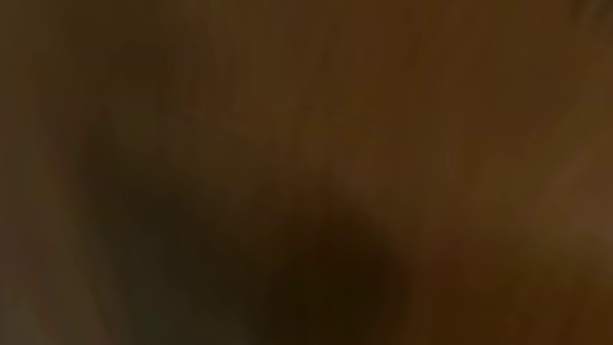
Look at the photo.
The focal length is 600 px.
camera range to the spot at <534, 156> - 16.8 centimetres
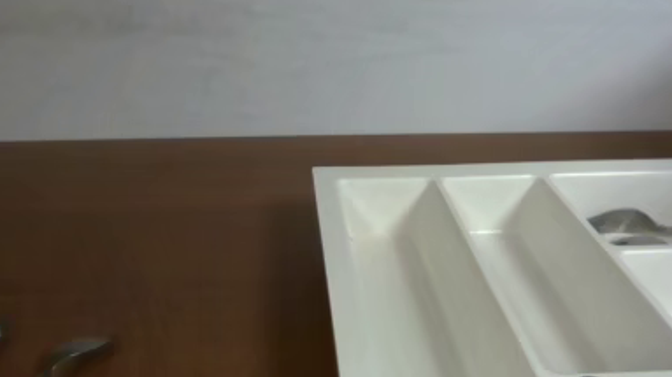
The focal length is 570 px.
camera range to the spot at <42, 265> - 40.3 centimetres
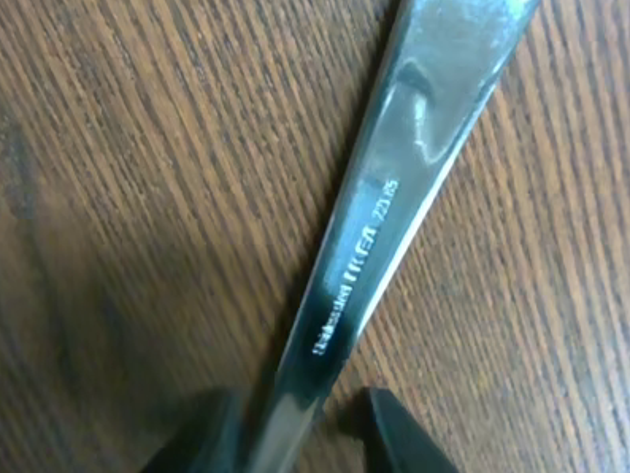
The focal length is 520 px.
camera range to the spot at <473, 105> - 7.8 centimetres
